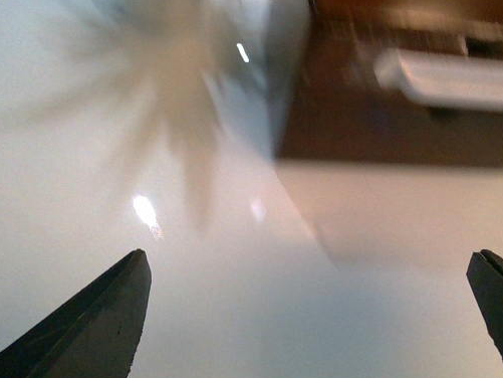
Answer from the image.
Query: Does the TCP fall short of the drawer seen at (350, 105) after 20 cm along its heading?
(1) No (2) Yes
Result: (2) Yes
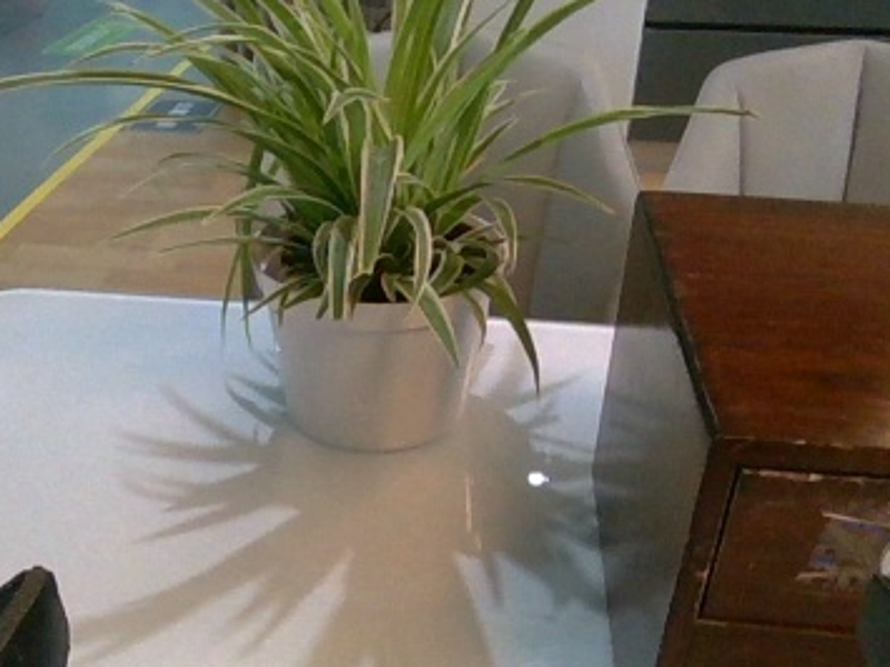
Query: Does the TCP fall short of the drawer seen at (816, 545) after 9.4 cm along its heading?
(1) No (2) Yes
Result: (2) Yes
